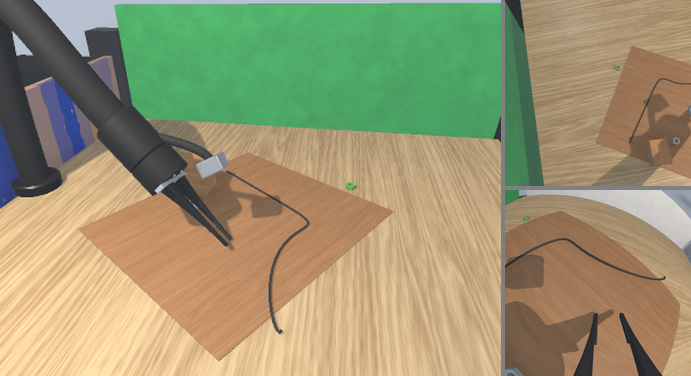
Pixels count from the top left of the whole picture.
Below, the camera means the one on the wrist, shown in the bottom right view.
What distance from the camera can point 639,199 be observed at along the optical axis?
347mm

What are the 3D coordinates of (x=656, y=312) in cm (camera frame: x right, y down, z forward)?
(9.5, 4.7, 13.2)

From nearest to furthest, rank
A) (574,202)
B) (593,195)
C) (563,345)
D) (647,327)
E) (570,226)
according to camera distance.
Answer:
1. (563,345)
2. (647,327)
3. (570,226)
4. (574,202)
5. (593,195)

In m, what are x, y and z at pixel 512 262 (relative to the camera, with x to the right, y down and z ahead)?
(-0.124, -0.032, 0.099)

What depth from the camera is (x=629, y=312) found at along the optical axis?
11.8 centimetres

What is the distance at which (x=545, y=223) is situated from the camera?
0.161 metres

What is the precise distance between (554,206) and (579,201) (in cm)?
14.2

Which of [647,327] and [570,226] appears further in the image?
[570,226]

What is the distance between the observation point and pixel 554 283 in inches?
4.21

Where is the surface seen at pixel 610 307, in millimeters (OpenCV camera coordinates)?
(16, 30, 114)

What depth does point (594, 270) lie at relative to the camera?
0.441 ft

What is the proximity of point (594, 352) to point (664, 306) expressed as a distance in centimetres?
14.6

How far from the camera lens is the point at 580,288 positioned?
0.374 ft

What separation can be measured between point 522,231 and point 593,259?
16.1 cm

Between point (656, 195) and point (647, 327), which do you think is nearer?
point (647, 327)

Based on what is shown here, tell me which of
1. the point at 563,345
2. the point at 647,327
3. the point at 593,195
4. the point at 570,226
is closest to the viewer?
the point at 563,345

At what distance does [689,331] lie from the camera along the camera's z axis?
0.140m

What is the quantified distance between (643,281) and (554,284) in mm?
139

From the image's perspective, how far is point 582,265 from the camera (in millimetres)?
133

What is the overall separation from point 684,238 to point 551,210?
820mm

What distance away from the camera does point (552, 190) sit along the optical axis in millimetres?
316

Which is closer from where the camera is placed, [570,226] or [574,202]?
[570,226]
